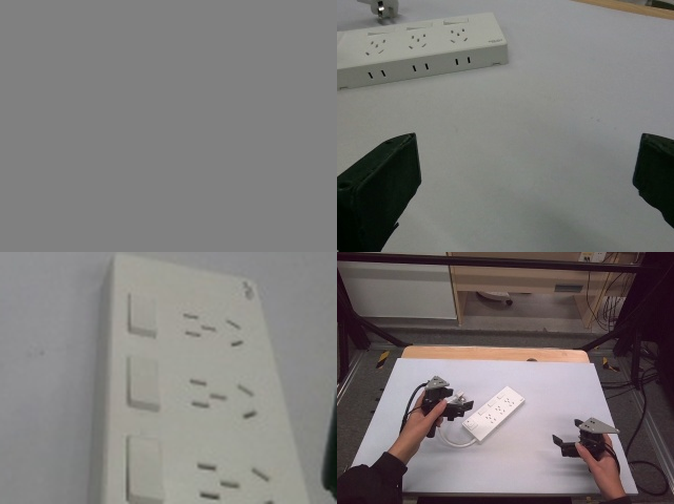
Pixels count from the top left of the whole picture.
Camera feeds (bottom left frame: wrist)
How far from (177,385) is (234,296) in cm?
8.1

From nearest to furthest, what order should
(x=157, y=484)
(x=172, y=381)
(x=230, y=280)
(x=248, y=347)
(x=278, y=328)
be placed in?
1. (x=157, y=484)
2. (x=172, y=381)
3. (x=248, y=347)
4. (x=230, y=280)
5. (x=278, y=328)

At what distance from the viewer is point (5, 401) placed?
22.1cm

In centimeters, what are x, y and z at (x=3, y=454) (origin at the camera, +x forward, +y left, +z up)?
(20.5, 7.1, -3.3)

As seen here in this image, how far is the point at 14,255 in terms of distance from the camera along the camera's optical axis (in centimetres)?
28.7

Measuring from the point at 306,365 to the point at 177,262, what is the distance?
0.102 m

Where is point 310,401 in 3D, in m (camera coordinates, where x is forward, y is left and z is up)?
(0.292, -0.074, -0.013)

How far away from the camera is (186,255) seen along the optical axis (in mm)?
343

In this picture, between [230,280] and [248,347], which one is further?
[230,280]

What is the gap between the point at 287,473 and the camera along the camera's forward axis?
223mm

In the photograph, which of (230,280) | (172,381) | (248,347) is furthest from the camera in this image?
(230,280)

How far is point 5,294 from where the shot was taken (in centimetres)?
26.4

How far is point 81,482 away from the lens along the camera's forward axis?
0.210 meters

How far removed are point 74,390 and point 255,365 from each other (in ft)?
0.293

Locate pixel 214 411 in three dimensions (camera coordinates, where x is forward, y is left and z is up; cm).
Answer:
(22.9, -1.9, -1.5)

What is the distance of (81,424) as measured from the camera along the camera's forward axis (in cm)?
22.9

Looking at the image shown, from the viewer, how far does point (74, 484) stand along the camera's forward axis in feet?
0.683

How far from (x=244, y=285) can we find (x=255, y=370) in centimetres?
6.5

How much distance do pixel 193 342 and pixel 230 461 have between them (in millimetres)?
66

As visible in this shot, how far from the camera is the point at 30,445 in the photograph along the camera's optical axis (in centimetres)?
21.2

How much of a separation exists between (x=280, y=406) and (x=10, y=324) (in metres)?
0.139

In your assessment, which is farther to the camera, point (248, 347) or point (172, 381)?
point (248, 347)

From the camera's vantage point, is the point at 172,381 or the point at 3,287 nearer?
the point at 172,381
